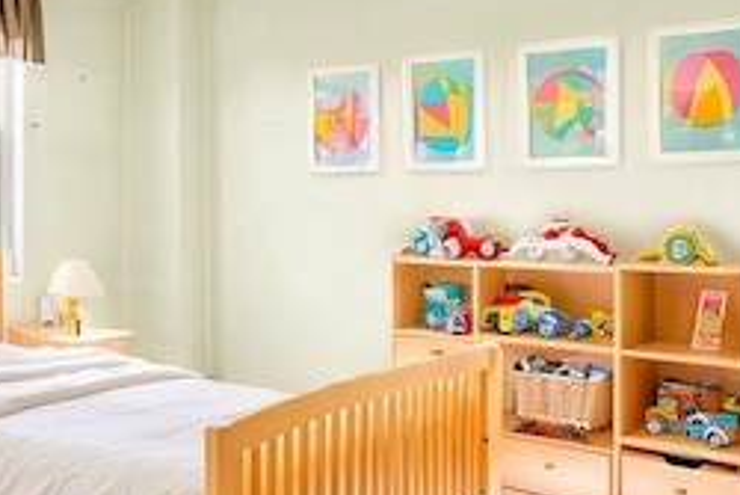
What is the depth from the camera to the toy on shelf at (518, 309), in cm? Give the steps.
Edge pixels: (484, 309), (553, 309)
Real size across the line of sight ≈ 29.6 cm
Size in the image = 553 - 484 = 69 px
Focal length ≈ 910 px
Distance from the camera = focal length * real size / size in the image = 910 * 29.6 / 69 = 390.4 cm
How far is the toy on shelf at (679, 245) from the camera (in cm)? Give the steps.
Edge pixels: (637, 258), (719, 258)
Real size across the line of sight ≈ 31.4 cm
Size in the image = 719 - 637 = 82 px
Distance from the camera = focal length * real size / size in the image = 910 * 31.4 / 82 = 348.5 cm
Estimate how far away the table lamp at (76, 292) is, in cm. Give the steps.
Edge pixels: (76, 257), (76, 337)
Real size across the line of sight ≈ 40.1 cm
Size in the image = 337 - 257 = 80 px
Distance from the camera = focal length * real size / size in the image = 910 * 40.1 / 80 = 456.1 cm
